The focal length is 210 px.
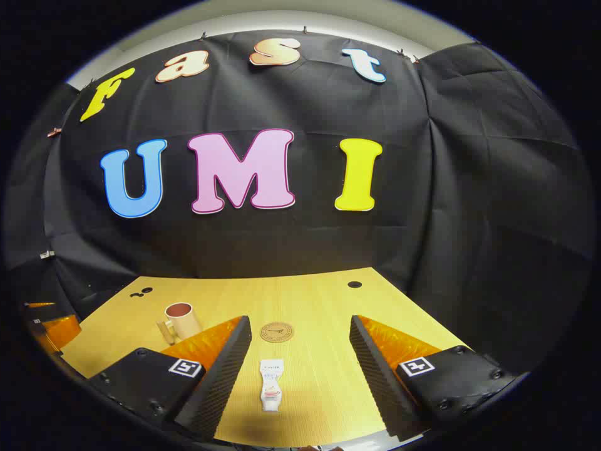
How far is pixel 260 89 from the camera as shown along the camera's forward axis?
0.545 meters

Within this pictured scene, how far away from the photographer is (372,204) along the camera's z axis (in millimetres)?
734

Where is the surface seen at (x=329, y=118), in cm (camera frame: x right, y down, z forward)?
(10.7, -43.6, 62.0)

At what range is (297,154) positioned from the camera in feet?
2.119

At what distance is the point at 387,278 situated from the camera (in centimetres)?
83.2

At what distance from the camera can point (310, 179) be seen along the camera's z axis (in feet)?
2.224

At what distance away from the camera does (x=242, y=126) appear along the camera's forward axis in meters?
0.579

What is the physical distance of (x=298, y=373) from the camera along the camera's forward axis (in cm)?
29.8

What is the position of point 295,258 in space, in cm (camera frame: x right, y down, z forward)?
(-2.0, 14.5, 76.9)

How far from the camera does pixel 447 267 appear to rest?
64.9 cm

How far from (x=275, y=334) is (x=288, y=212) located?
1.471 feet

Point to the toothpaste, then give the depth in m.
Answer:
[271, 383], 0.228 m

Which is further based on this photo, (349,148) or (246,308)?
(349,148)

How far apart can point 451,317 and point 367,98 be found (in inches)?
42.83

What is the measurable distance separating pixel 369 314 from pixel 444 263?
1.432 feet

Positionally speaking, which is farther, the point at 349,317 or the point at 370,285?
the point at 370,285

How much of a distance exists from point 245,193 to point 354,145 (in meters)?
0.435

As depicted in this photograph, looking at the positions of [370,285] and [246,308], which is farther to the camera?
[370,285]
